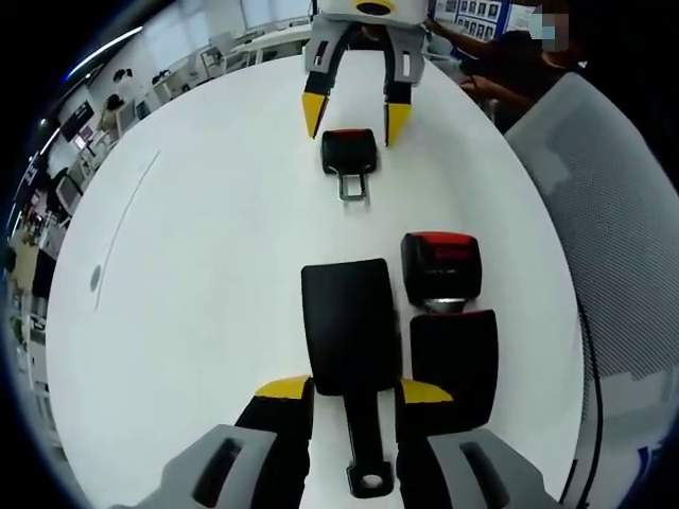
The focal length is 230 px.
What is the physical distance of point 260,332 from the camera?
5.66 inches

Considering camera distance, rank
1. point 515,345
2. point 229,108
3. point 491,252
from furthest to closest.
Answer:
point 229,108 → point 491,252 → point 515,345

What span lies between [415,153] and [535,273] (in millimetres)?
167

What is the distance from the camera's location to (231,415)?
0.398 feet

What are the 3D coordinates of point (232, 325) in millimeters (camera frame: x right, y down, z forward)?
(-84, 39, 145)

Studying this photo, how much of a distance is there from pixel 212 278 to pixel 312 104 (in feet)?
0.589

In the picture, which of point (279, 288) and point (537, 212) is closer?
point (279, 288)

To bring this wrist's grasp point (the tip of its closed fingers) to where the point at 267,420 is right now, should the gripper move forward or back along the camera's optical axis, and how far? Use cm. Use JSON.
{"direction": "back", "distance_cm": 5.0}

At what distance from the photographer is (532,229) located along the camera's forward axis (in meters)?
0.169

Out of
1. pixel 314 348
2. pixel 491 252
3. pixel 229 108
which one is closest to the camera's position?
pixel 314 348

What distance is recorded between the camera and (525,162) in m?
0.222

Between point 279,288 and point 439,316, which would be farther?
point 279,288

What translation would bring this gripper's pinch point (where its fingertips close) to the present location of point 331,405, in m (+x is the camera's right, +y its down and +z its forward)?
(-0.014, 0.028, 0.010)

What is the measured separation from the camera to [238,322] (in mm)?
146

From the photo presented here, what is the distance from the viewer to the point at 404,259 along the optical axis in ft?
0.466

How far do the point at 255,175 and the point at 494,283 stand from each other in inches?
9.39

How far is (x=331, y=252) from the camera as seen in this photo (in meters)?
0.163

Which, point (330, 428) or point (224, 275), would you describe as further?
point (224, 275)

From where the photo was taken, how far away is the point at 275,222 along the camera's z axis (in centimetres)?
17.5

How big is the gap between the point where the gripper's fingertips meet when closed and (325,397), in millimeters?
32

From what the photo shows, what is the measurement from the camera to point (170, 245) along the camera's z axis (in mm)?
172

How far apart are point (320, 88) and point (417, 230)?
6.22 inches

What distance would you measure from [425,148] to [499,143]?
0.129m

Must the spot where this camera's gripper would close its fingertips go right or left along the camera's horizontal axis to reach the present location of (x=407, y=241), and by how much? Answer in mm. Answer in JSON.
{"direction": "right", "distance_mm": 34}

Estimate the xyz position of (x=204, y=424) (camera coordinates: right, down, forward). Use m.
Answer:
(-0.111, 0.119, 0.116)

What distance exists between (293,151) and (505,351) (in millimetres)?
268

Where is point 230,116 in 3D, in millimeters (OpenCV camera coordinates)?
(-185, -243, 256)
